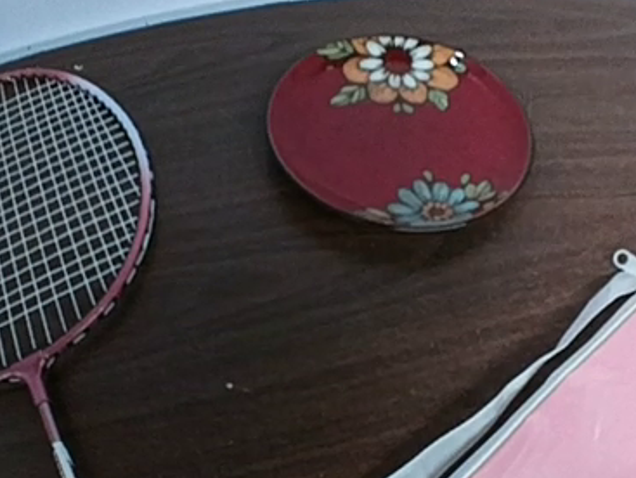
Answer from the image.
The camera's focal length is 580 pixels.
For the surface at [382, 264] versus the surface at [532, 6], the deeper object is the surface at [532, 6].
Measured from the camera, the surface at [200, 432] is 25.6 centimeters away.
Of the surface at [493, 390] and the surface at [73, 25], the one farther from the camera is the surface at [73, 25].
